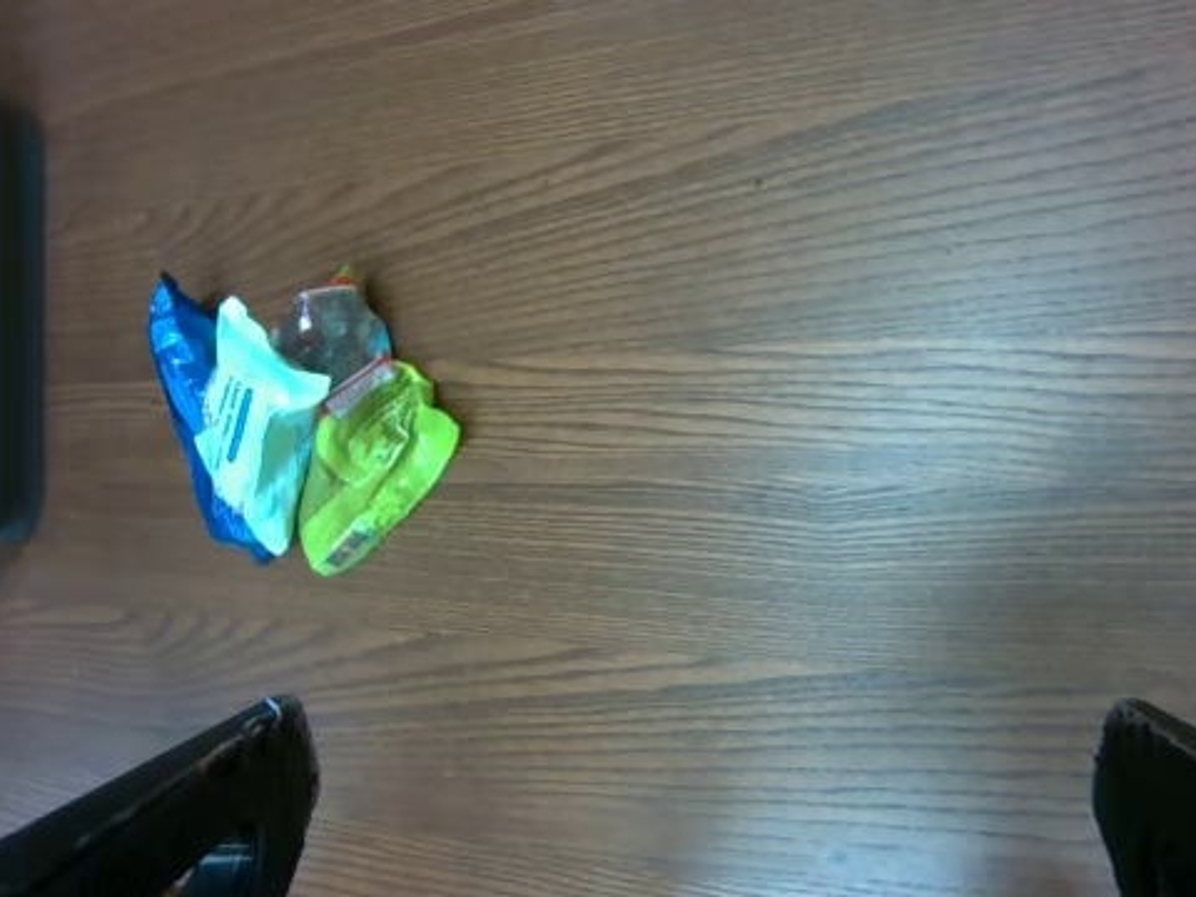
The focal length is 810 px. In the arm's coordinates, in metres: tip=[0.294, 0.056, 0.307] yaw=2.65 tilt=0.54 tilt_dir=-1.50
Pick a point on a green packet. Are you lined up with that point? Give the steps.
Green packet: at (384, 437)
Spot straight below the gripper: (902, 529)
Error right in the picture ≈ -0.284 m
Error up in the picture ≈ 0.046 m
Picture right, in the arm's axes = (cos(yaw), sin(yaw)) = (cos(2.65), sin(2.65)) = (-0.882, 0.472)
Picture up, in the arm's axes = (-sin(yaw), cos(yaw)) = (-0.472, -0.882)
Move = error right × picture right + error up × picture up = -0.284 × (-0.882, 0.472) + 0.046 × (-0.472, -0.882) = (0.229, -0.175) m
New position = tip + move = (0.294, 0.056) + (0.229, -0.175) = (0.523, -0.119) m
Length of the move = √(0.229² + (-0.175)²) = 0.288 m
Lined up (within 0.02 m)? 0.288 ≥ 0.02, so no
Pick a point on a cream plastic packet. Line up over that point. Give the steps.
Cream plastic packet: at (262, 394)
Spot straight below the gripper: (902, 529)
Error right in the picture ≈ -0.330 m
Error up in the picture ≈ 0.068 m
Picture right, in the arm's axes = (cos(yaw), sin(yaw)) = (cos(2.65), sin(2.65)) = (-0.882, 0.472)
Picture up, in the arm's axes = (-sin(yaw), cos(yaw)) = (-0.472, -0.882)
Move = error right × picture right + error up × picture up = -0.330 × (-0.882, 0.472) + 0.068 × (-0.472, -0.882) = (0.259, -0.216) m
New position = tip + move = (0.294, 0.056) + (0.259, -0.216) = (0.553, -0.160) m
Length of the move = √(0.259² + (-0.216)²) = 0.337 m
Lined up before the move (within 0.02 m)? 0.337 ≥ 0.02, so no
